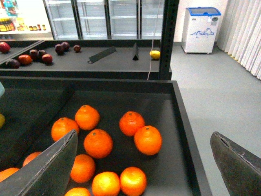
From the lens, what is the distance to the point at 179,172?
0.499 metres

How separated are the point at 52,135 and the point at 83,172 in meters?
0.209

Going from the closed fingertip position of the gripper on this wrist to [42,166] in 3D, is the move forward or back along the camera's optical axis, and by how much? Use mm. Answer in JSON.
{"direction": "back", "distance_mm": 33}

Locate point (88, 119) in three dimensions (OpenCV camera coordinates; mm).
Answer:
(-161, 73, 623)

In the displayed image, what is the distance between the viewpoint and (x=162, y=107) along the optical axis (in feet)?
2.574

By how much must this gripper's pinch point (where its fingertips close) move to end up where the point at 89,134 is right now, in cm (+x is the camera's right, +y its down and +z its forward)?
(-14.5, 9.3, 44.0)

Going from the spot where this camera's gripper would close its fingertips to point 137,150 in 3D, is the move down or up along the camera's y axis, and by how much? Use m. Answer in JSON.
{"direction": "down", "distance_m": 0.155}

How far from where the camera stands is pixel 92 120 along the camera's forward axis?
0.633 m

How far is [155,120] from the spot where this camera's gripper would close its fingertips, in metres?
0.622

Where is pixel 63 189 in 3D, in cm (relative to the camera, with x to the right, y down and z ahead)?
(-3.5, 4.7, 8.4)

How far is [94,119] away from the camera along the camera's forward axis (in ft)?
2.102

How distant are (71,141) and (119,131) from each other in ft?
1.886

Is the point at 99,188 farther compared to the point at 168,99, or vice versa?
the point at 168,99

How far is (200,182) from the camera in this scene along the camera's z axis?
410mm

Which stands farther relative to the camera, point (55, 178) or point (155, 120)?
point (155, 120)

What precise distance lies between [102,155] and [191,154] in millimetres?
272

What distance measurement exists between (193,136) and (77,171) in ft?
1.263

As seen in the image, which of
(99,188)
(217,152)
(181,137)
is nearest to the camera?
(217,152)

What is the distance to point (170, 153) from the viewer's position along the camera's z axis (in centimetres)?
56.1

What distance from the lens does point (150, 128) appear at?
21.27 inches

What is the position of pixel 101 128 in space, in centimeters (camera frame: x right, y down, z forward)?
(-12.2, 11.8, 67.4)

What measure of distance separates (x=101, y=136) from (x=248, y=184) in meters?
0.485

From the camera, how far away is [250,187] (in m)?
0.071

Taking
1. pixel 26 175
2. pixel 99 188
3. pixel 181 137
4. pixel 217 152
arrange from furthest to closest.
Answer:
pixel 181 137 → pixel 99 188 → pixel 217 152 → pixel 26 175

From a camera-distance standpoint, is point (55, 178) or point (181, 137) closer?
point (55, 178)

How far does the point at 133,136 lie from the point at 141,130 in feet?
0.225

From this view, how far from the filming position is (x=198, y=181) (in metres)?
0.413
